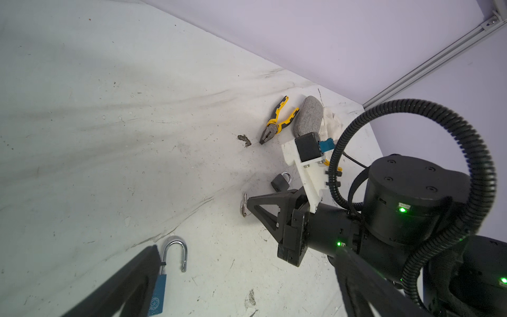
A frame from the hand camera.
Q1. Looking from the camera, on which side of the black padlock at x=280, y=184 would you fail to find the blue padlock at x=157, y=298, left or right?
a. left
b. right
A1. b.

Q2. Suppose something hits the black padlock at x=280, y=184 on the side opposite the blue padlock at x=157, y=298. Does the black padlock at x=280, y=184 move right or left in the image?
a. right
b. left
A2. b.

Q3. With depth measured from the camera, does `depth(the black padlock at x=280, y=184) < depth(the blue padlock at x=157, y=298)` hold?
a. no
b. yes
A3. a.

